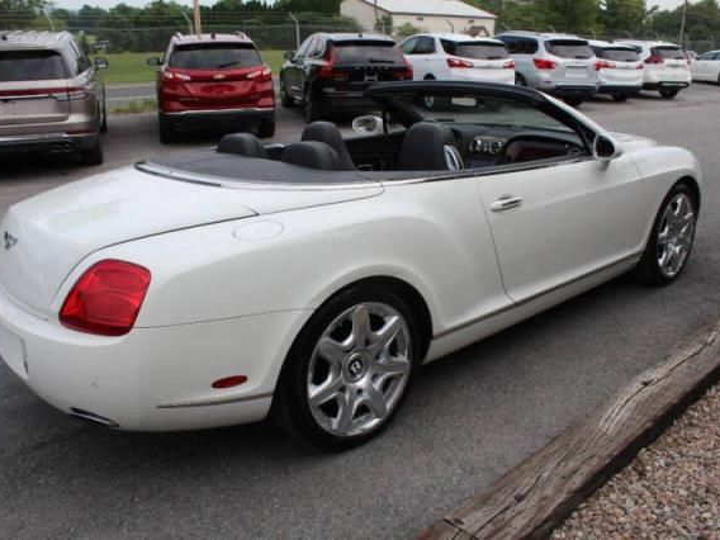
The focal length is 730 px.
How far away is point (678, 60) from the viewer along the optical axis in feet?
70.5

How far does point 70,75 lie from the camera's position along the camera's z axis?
8185 mm

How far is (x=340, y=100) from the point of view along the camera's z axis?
12388 millimetres

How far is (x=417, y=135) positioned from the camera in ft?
11.7

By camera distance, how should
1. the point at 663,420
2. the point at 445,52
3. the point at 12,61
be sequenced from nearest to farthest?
the point at 663,420 → the point at 12,61 → the point at 445,52

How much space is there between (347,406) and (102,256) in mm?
1076

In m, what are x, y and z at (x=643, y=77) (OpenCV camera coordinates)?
(8.05, -5.46, 20.82)

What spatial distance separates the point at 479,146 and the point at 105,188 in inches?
93.4

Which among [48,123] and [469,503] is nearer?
[469,503]

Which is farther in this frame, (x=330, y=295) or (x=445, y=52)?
(x=445, y=52)

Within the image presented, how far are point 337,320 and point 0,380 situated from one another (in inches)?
72.3

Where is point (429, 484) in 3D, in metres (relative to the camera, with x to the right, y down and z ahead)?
(0.25, 0.79, 2.70)

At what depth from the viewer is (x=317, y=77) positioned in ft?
40.9

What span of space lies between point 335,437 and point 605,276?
2.12 metres

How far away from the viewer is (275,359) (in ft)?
8.25

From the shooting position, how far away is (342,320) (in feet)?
8.97

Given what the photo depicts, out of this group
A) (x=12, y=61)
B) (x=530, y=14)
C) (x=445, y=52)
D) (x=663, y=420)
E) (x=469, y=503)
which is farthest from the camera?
(x=530, y=14)

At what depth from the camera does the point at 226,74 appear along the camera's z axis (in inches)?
410

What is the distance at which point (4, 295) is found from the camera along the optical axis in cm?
277

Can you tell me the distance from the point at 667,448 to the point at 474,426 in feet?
2.48

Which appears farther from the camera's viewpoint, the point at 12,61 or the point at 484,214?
the point at 12,61

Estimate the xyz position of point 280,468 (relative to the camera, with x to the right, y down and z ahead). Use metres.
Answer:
(-0.30, 0.76, 2.79)

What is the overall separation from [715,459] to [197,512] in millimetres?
1928
